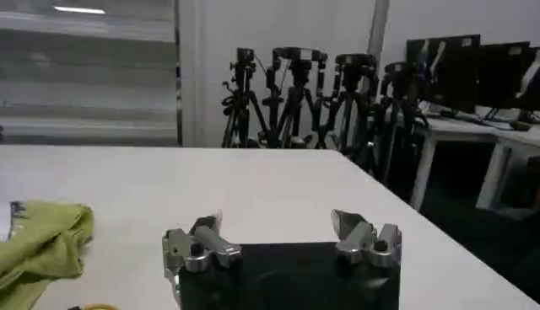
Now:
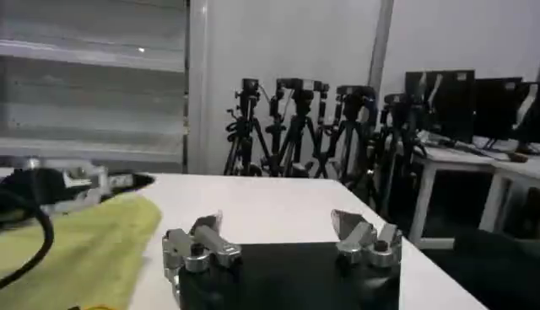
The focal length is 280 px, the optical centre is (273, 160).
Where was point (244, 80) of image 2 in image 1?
[238, 50]
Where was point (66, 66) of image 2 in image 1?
[50, 39]
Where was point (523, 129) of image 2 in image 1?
[527, 97]
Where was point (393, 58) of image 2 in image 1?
[395, 25]
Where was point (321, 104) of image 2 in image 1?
[319, 74]
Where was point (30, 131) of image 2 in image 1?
[18, 109]
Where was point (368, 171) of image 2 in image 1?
[368, 143]
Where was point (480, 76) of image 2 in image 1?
[486, 42]
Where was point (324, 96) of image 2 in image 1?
[322, 66]
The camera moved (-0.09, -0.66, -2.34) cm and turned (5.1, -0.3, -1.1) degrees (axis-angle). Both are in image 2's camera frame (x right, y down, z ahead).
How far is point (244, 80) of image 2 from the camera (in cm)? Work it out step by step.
Match in image 1: (238, 50)
Lens distortion: small
With the camera's turn undone = (238, 50) rotated by (-5.1, 0.3, 1.1) degrees = (242, 77)
Shift in y = 77 - 80 = -3 px, too small to triangulate
Estimated depth ≈ 120.1 cm
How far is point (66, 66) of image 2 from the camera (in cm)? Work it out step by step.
Match in image 1: (50, 39)
Lens distortion: small
With the camera's turn undone = (50, 39) rotated by (-5.1, 0.3, 1.1) degrees = (62, 64)
Shift in x = 62 - 66 = -4 px, too small to triangulate
Estimated depth ≈ 133.7 cm
